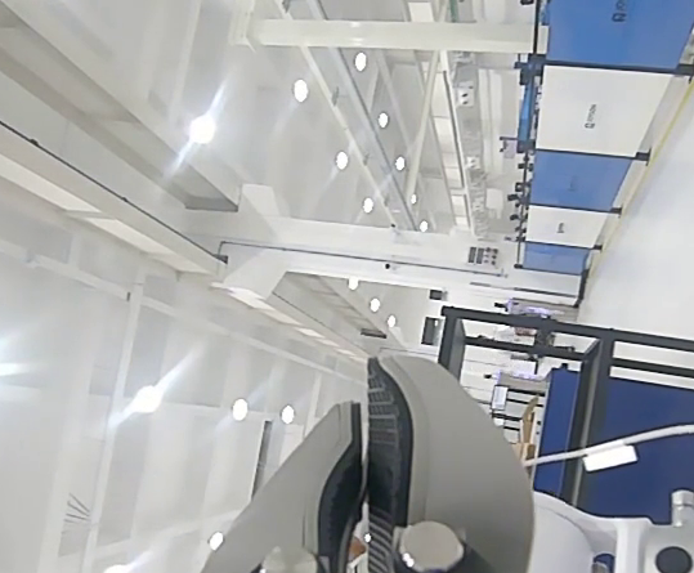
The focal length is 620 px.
The spot at pixel (411, 35) appears at a camera distance of 5.12 metres.
Relative to the camera, the spot at pixel (555, 49) sits at a depth of 4.85 metres.
Comparing the spot at pixel (685, 8) with the spot at pixel (652, 554), the nearer to the camera is the spot at pixel (652, 554).
The distance from the camera to the spot at pixel (567, 54) is 4.87 metres.
From the viewpoint of this photo, the spot at pixel (571, 31) is 4.62 metres away.
The spot at pixel (567, 54) lies at a distance from the spot at pixel (652, 554) of about 5.19 metres.
